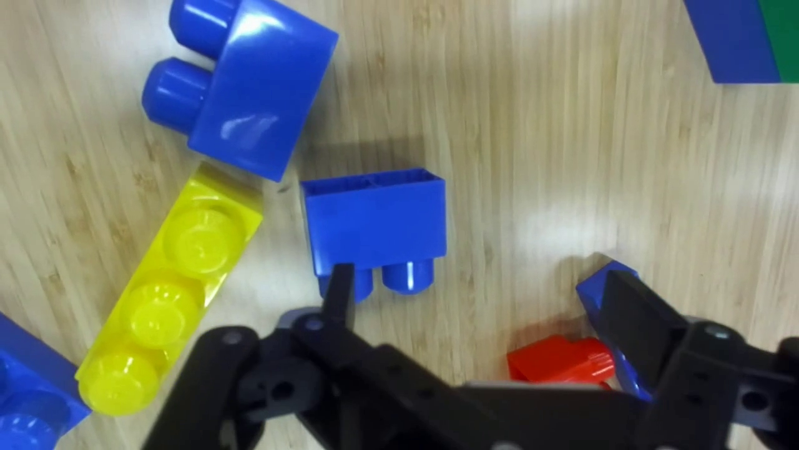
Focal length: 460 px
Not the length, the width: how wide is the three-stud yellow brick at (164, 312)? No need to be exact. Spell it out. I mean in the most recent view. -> three centimetres
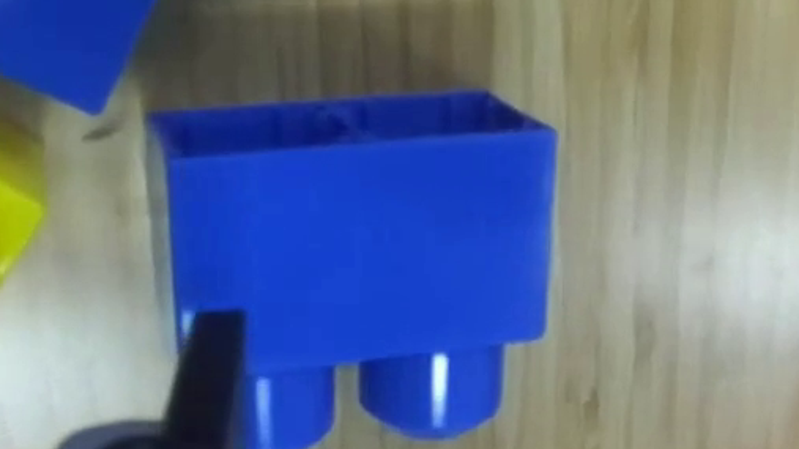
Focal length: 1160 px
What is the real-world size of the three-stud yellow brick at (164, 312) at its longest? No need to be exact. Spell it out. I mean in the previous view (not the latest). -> ten centimetres
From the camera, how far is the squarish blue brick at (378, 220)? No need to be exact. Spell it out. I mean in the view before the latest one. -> twenty centimetres
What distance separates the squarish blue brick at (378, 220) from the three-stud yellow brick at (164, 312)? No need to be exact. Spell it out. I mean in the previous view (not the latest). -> nine centimetres
